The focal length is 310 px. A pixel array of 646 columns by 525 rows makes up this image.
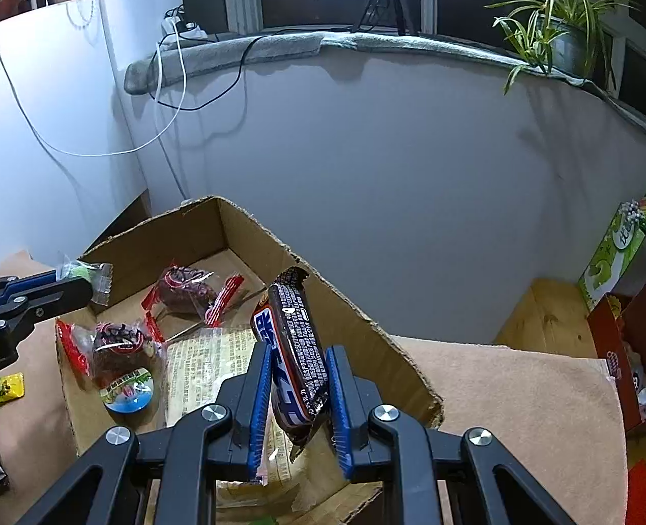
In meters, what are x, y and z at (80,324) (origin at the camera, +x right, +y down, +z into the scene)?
(-0.196, 0.050, 0.195)

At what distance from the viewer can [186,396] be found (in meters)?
0.16

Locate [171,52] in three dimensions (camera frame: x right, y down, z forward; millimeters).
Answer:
(-281, -415, 456)

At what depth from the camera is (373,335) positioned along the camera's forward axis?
0.552ft

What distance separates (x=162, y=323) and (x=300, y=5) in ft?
4.25

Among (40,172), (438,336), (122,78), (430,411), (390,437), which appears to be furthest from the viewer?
(438,336)

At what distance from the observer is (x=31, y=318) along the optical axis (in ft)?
0.35

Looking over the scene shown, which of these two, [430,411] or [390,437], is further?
[430,411]

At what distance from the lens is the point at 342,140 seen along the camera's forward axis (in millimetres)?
531

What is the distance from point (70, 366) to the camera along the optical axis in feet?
0.48

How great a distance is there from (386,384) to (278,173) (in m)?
0.51

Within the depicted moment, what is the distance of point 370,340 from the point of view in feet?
0.56

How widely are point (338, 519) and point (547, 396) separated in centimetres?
19.1

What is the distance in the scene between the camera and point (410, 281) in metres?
0.71

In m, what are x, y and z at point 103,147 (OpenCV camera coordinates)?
(-0.463, -0.253, 0.518)

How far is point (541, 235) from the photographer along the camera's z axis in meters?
0.55

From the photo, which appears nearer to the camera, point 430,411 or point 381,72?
point 430,411

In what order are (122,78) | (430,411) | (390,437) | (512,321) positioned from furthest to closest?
(512,321) → (122,78) → (430,411) → (390,437)

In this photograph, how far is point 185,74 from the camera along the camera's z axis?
470mm

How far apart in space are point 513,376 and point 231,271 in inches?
10.23

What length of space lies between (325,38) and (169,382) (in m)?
0.50

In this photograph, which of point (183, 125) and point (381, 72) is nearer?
point (381, 72)

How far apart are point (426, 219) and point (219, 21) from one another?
1.08 m
